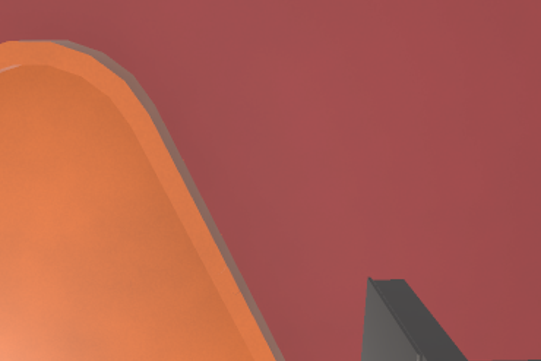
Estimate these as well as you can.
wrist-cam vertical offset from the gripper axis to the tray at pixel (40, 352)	0.05 meters down
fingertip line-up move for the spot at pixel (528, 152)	0.12 meters to the right, 0.02 meters up
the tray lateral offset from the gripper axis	0.04 meters to the left
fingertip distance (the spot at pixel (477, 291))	0.14 meters
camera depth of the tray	0.22 meters
